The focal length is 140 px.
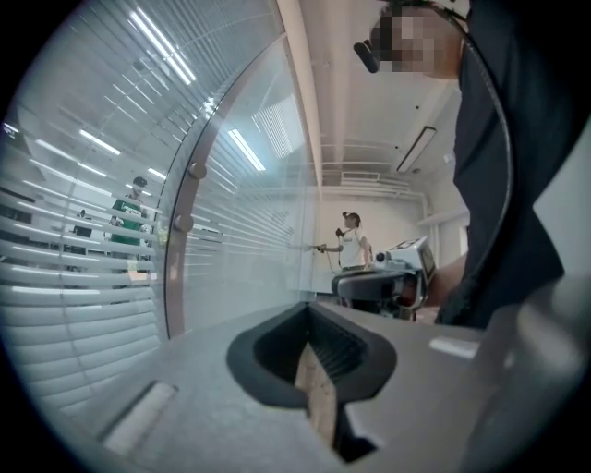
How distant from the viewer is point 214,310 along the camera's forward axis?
284 mm

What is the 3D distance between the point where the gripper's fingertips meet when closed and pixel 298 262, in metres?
1.08

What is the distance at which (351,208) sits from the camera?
11.624 feet

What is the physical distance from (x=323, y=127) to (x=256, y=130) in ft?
8.32

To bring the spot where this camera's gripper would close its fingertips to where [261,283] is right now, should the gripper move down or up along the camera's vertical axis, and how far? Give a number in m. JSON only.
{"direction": "down", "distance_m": 0.143}

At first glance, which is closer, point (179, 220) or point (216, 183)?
point (179, 220)

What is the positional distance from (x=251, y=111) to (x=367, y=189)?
3302 mm

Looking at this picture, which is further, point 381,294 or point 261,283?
point 261,283

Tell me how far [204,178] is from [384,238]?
3812mm

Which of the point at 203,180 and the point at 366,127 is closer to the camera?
the point at 203,180

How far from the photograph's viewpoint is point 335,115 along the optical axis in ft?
6.31

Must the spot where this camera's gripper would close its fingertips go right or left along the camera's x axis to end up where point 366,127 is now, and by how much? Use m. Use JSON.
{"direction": "right", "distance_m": 1.232}

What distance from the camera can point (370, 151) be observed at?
252.4 cm

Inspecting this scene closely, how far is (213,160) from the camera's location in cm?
26.5

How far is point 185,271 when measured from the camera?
0.21 m

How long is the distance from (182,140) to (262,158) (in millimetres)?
339

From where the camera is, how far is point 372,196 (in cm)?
346.1

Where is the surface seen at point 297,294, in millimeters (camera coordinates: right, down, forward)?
(0, 531, 1180)

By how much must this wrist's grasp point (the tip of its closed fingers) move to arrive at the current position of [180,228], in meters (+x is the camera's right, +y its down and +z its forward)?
(-0.211, -0.063, 0.090)

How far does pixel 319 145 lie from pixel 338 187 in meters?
1.17

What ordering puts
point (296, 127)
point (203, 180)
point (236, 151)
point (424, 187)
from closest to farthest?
point (203, 180)
point (236, 151)
point (296, 127)
point (424, 187)

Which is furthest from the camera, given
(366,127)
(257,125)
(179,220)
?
(366,127)

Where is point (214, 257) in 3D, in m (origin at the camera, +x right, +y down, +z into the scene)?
(-0.194, 0.053, 0.296)

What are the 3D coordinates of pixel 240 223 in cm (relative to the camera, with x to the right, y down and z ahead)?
(-16.8, -3.3, 39.1)

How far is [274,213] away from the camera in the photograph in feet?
2.09

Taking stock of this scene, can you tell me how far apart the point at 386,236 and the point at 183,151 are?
3906 mm

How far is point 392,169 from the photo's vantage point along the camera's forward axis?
9.298 feet
